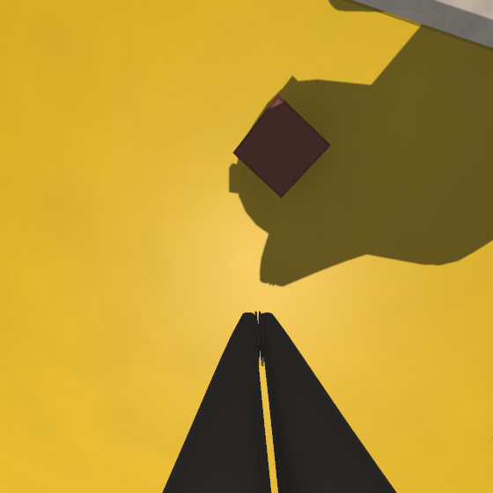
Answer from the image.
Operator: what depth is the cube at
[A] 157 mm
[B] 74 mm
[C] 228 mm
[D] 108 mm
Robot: [D]
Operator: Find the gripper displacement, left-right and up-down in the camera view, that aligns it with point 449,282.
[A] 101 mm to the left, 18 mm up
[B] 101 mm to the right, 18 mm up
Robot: [B]
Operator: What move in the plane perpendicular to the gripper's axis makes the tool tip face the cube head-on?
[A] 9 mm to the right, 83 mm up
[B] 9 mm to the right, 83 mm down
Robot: [A]
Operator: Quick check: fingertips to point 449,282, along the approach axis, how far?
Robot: 6 mm
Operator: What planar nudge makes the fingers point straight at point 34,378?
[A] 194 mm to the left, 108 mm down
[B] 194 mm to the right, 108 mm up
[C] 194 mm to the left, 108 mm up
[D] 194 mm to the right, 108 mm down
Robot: [A]
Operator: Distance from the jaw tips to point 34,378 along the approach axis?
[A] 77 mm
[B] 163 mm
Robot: [A]
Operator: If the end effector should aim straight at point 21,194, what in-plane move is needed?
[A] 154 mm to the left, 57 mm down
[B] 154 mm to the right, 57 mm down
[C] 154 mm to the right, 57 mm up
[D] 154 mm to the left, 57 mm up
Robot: [D]
